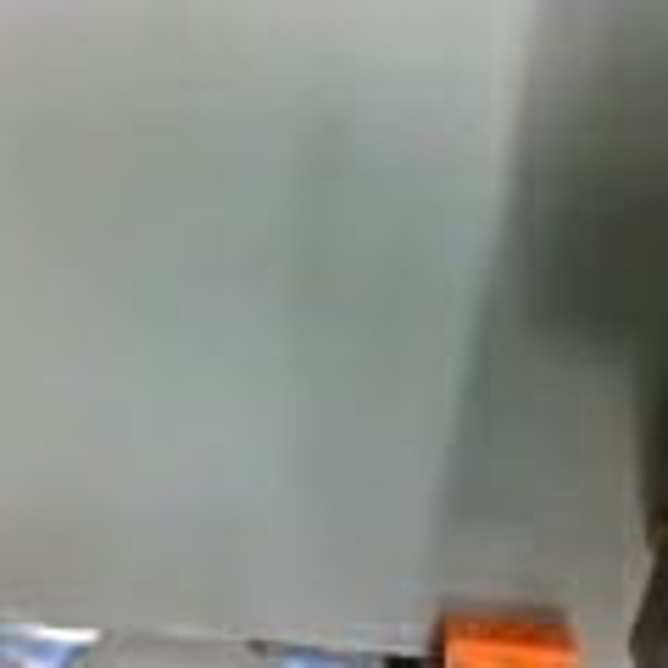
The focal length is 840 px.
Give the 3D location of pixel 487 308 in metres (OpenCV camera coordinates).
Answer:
(0.047, -0.019, 0.316)

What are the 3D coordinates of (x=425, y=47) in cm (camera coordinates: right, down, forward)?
(2.2, -10.5, 28.3)

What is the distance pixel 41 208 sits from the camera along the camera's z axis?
0.988 ft

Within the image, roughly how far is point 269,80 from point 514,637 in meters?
0.258

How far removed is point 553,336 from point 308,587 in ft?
0.506

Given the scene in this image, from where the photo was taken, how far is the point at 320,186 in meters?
0.298

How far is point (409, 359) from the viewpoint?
0.324m

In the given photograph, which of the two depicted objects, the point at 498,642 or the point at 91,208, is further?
the point at 498,642

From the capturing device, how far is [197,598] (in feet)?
1.232

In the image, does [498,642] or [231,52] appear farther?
[498,642]

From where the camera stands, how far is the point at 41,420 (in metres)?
0.337

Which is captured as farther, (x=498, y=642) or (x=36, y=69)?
(x=498, y=642)

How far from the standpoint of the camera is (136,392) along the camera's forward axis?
13.08 inches

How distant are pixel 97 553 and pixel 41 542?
0.078ft

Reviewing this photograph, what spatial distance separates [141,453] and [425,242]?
0.144m

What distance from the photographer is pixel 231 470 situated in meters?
0.348

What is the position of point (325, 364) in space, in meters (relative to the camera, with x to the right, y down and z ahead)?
(-0.014, 0.002, 0.326)

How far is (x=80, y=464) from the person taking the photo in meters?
0.346

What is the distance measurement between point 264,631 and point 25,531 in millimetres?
113

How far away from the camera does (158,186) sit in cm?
29.8

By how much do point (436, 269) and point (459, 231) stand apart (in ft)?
0.054
